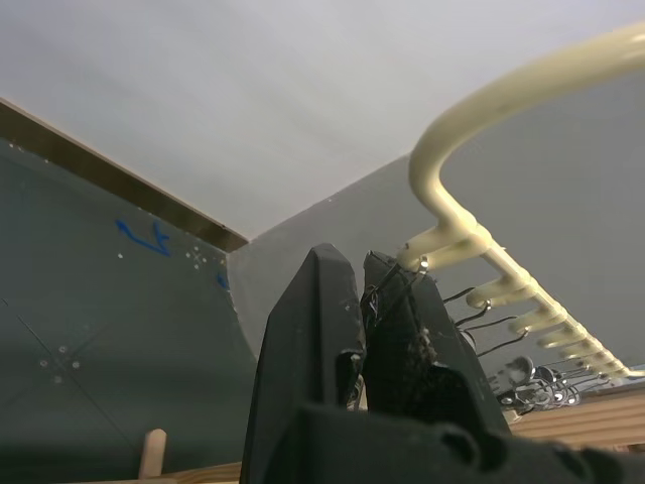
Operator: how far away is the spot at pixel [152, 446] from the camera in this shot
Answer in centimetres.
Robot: 71.2 cm
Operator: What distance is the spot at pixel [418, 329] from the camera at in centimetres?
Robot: 6.8 cm
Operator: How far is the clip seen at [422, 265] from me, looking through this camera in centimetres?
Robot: 8.3 cm
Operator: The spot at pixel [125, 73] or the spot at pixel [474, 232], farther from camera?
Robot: The spot at pixel [125, 73]
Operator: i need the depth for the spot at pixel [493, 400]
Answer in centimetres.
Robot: 6.4 cm
